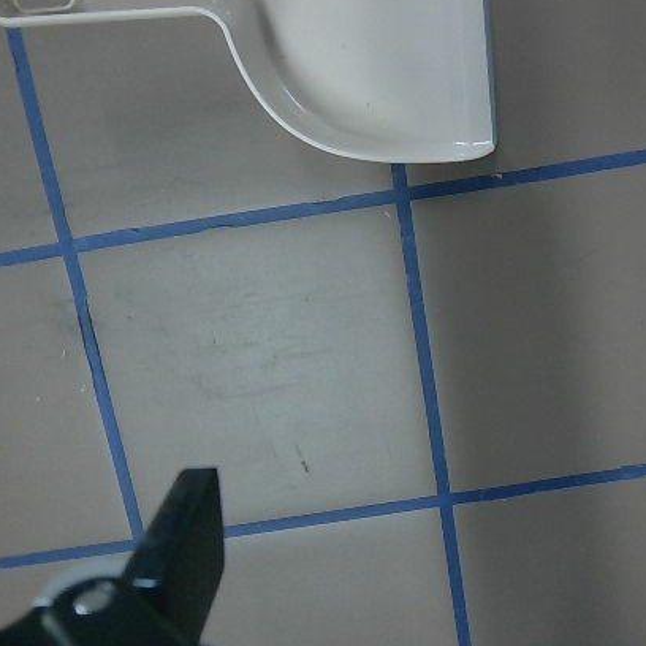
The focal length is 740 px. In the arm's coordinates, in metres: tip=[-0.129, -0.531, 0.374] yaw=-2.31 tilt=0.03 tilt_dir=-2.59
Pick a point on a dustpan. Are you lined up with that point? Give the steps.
Dustpan: pixel (363, 40)
Going straight down, the gripper lands at: (403, 233)
Gap right in the image ≈ -0.024 m
Gap up in the image ≈ 0.131 m
Image right, in the arm's axes = (cos(yaw), sin(yaw)) = (cos(-2.31), sin(-2.31)) = (-0.674, -0.739)
Image up, in the arm's axes = (-sin(yaw), cos(yaw)) = (0.739, -0.674)
Move = gap right * image right + gap up * image up = -0.024 * (-0.674, -0.739) + 0.131 * (0.739, -0.674) = (0.113, -0.071) m
Target = tip + move = (-0.129, -0.531) + (0.113, -0.071) = (-0.016, -0.602) m
Length of the move = sqrt(0.113^2 + (-0.071)^2) = 0.133 m
Lined up (within 0.02 m)? 0.133 >= 0.02, so no
